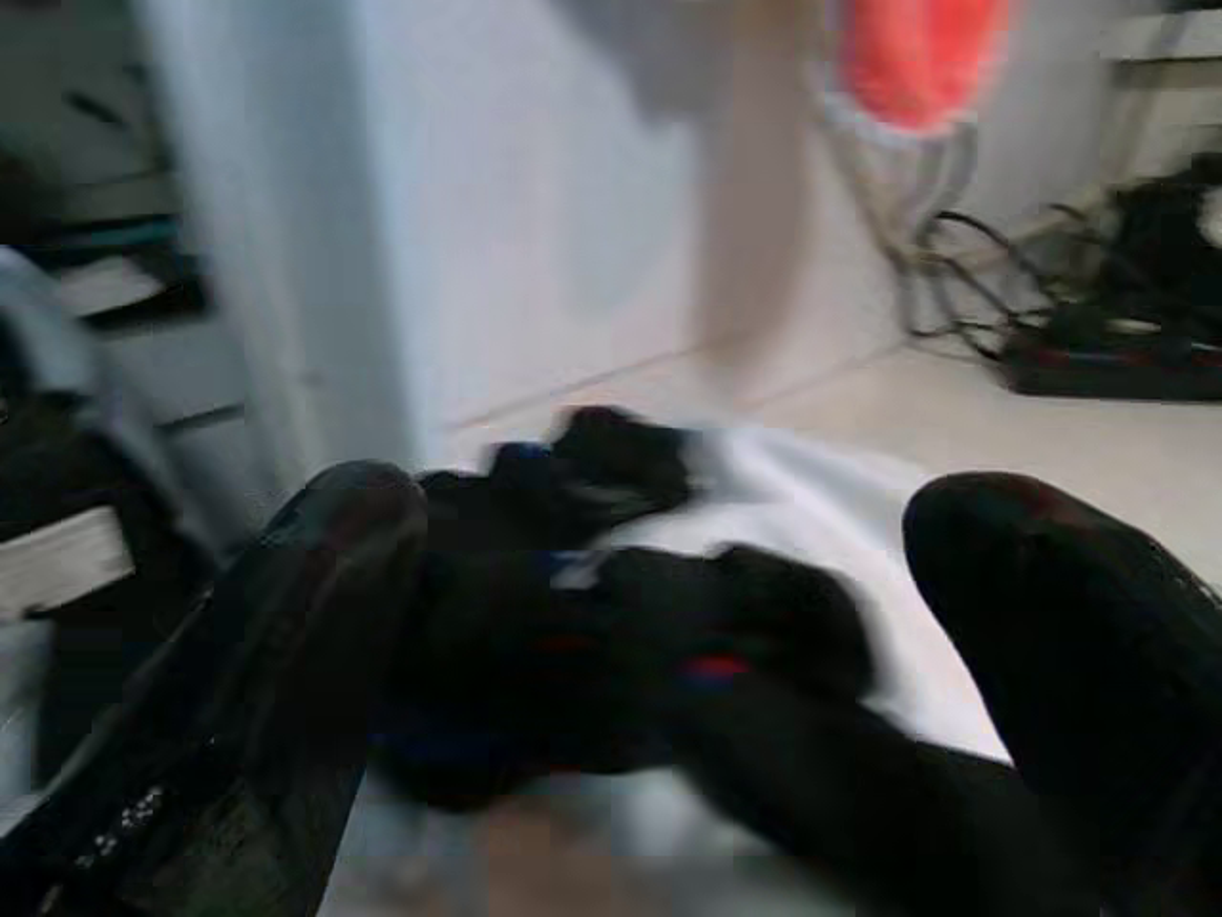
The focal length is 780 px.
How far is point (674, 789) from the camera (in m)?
0.162
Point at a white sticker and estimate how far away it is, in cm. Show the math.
Location: (69, 558)
Edge pixels: (43, 528), (70, 601)
Apparent span = sqrt((70 - 43)^2 + (601 - 528)^2) = 78 px
Real span: about 4.8 cm
Depth = focal length * real span / apparent span = 780 * 4.8 / 78 = 48.0 cm
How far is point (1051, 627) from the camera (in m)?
0.074
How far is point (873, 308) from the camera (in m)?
0.561
